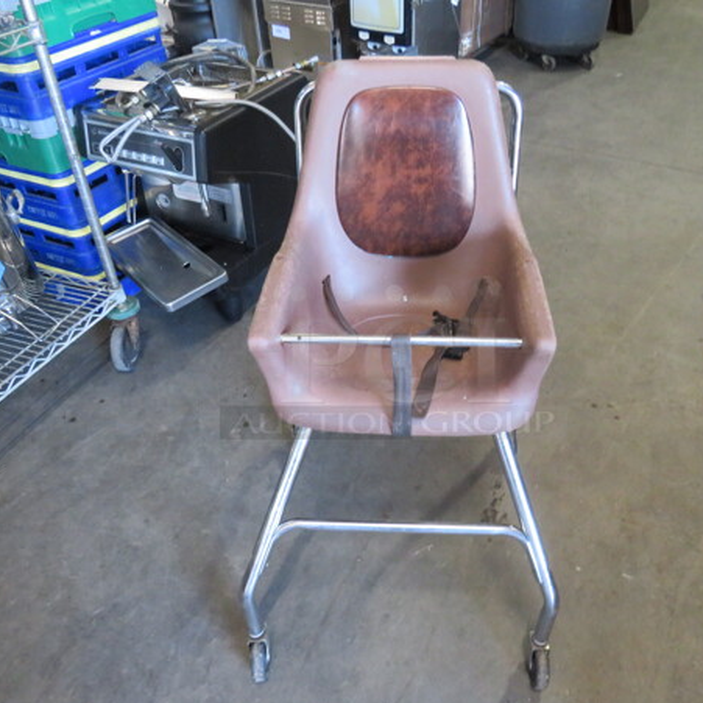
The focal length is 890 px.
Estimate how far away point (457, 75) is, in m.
2.170
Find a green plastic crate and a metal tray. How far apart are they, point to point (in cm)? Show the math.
Green plastic crate: pixel (11, 145), depth ≈ 273.5 cm
Metal tray: pixel (166, 264), depth ≈ 295.9 cm
Gap in the image plane ≈ 53.7 cm
Depth gap = 295.9 − 273.5 = 22.4 cm
Distance = √(gap in the image plane² + depth gap²) = √(53.7² + 22.4²) = 58.2 cm
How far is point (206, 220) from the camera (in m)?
3.094
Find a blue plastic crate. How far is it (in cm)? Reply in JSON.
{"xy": [61, 192], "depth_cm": 277.2}
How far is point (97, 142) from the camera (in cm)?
274.2
